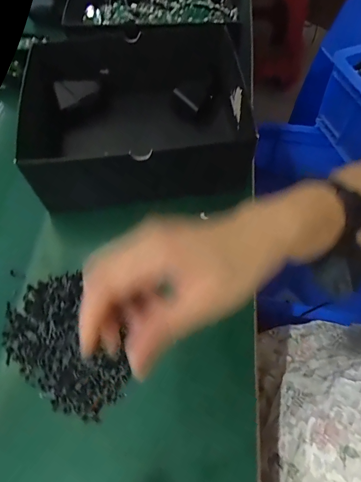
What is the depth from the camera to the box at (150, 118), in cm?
41.4
